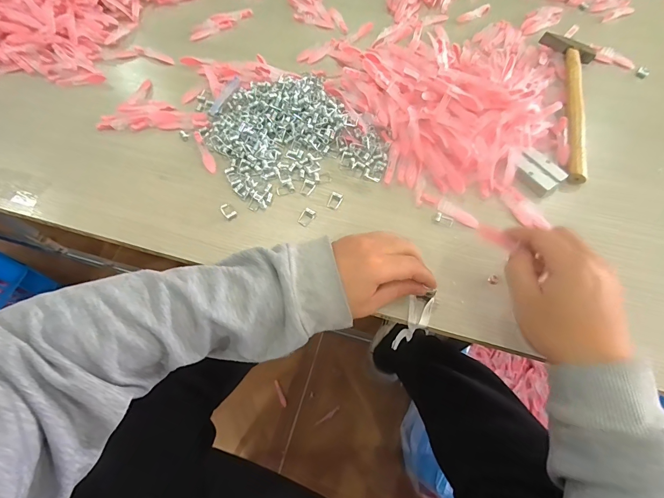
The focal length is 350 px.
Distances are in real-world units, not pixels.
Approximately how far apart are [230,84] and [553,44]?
0.540 meters

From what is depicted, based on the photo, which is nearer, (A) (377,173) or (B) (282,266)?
(B) (282,266)

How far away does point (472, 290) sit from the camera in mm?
403

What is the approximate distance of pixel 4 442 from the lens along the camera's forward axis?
22.7 cm

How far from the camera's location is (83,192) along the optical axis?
516 millimetres

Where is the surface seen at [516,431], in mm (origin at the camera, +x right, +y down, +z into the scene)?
(215, 212, 410)

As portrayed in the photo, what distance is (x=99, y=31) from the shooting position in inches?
25.43

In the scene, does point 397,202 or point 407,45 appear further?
point 407,45

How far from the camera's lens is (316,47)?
2.010 ft

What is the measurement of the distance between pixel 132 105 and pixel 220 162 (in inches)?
6.98

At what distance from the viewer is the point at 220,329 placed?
33.6 centimetres

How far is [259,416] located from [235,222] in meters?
0.788

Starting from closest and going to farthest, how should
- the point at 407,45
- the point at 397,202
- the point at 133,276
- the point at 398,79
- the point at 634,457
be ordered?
the point at 634,457 → the point at 133,276 → the point at 397,202 → the point at 398,79 → the point at 407,45

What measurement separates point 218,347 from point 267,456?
2.573 feet

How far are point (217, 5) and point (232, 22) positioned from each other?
118mm

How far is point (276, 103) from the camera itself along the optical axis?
1.693 feet

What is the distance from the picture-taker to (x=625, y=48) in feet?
1.996

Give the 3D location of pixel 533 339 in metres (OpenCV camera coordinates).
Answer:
(0.170, 0.077, 0.299)

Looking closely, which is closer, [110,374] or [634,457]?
[634,457]

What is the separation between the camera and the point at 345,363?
109.6 centimetres

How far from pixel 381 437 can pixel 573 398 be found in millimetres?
831

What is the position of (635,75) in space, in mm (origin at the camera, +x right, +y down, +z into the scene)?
(499, -285, 582)

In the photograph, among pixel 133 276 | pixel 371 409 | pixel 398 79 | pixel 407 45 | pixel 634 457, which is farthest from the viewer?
pixel 371 409
